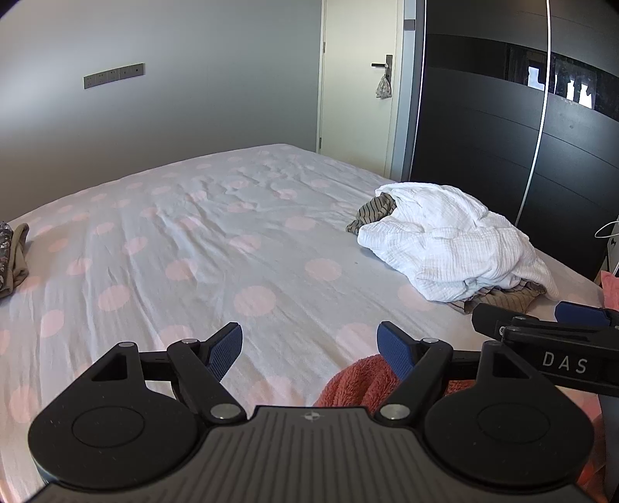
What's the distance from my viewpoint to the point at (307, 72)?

2.094 metres, roughly.

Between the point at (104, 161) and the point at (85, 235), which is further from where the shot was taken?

Probably the point at (104, 161).

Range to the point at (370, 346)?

0.404 metres from the camera.

